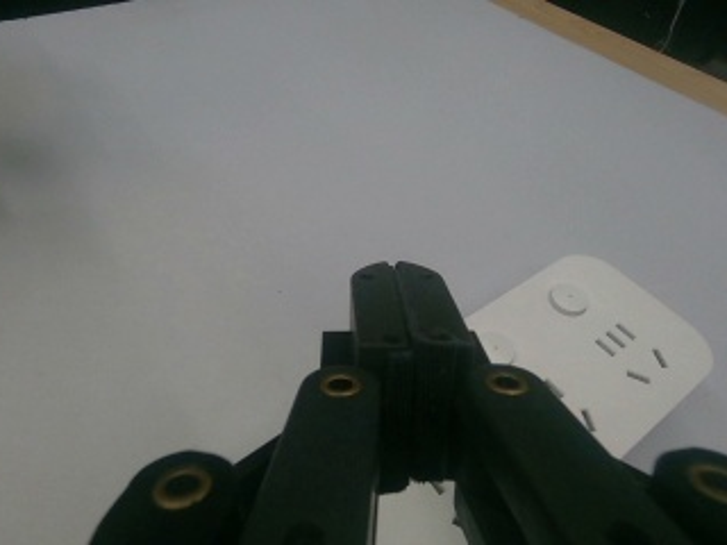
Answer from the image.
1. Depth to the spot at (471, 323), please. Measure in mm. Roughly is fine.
187
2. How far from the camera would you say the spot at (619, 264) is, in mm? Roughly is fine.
258
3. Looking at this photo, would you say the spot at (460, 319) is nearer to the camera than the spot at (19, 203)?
yes
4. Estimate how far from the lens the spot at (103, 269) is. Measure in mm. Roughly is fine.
229
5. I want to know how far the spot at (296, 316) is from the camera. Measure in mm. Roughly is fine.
221
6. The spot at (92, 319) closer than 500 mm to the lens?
yes
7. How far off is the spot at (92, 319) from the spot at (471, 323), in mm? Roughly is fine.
162
